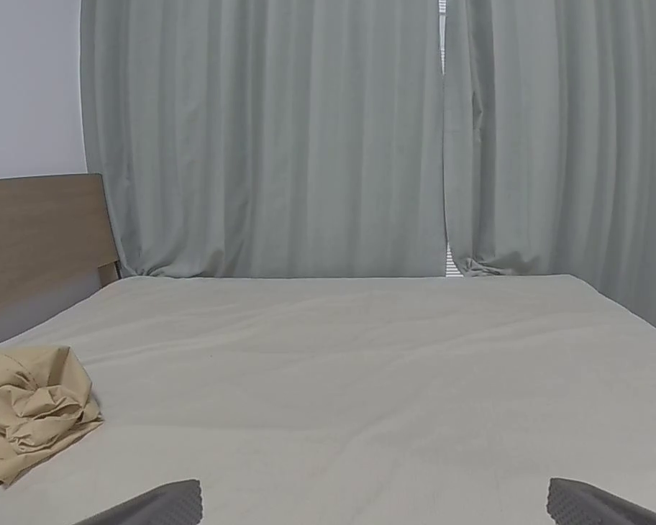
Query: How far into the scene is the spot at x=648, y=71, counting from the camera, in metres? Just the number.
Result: 1.07
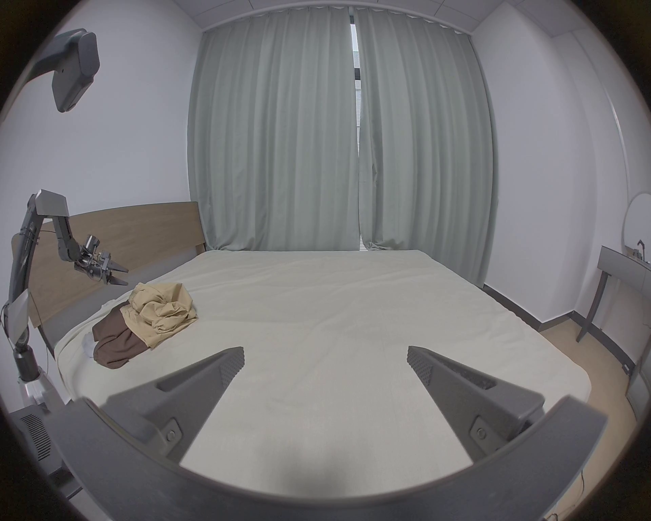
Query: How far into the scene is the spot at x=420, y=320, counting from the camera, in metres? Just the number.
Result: 0.54
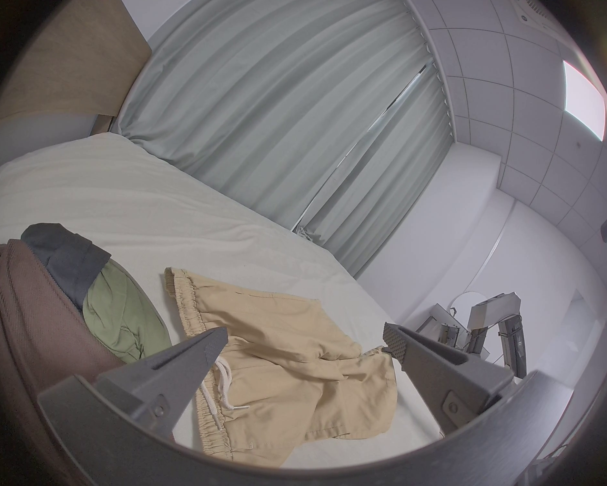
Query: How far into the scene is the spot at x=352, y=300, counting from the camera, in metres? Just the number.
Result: 0.86
